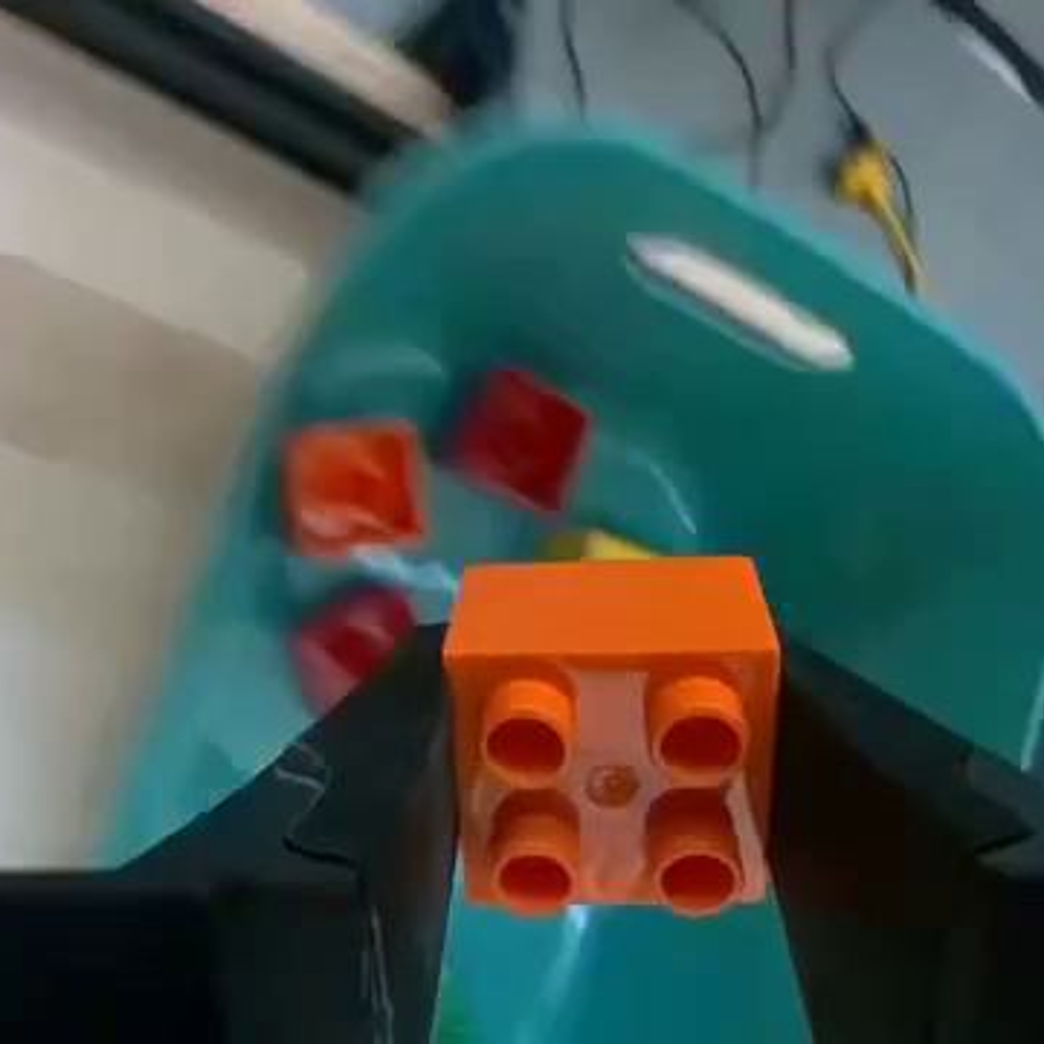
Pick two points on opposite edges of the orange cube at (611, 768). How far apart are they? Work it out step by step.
Actual span ≈ 3.5 cm
Edge pixels: (611, 561), (611, 903)
Span in the image = 903 - 561 = 342 px
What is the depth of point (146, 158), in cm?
24.0
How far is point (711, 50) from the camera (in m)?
1.327
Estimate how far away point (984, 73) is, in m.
1.590
